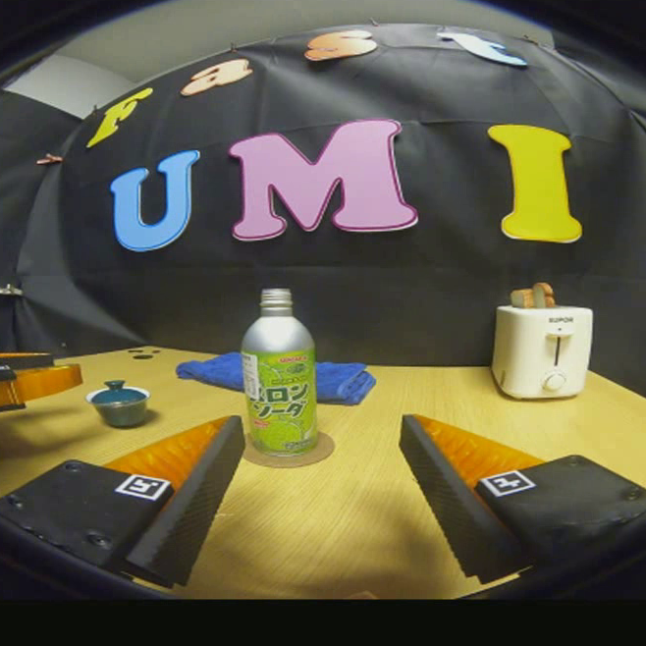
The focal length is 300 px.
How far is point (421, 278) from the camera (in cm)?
48.2
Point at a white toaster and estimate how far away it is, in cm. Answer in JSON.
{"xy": [541, 351], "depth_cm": 29.6}
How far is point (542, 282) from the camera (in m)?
0.413
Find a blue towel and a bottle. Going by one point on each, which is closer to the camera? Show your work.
Blue towel: pixel (345, 381), depth ≈ 38.7 cm
Bottle: pixel (280, 379), depth ≈ 23.0 cm
Comparison: 23.0 < 38.7
Closer to the camera: bottle
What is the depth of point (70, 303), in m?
0.573
